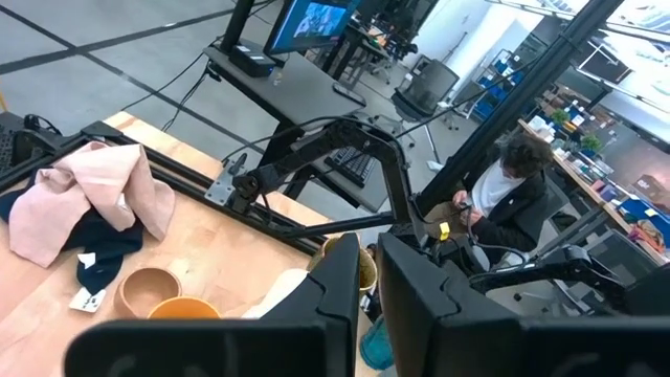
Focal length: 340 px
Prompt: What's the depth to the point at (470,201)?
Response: 6.3ft.

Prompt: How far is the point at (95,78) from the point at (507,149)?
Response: 8.6ft.

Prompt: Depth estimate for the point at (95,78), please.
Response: 7.5ft.

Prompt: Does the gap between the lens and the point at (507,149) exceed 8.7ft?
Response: No.

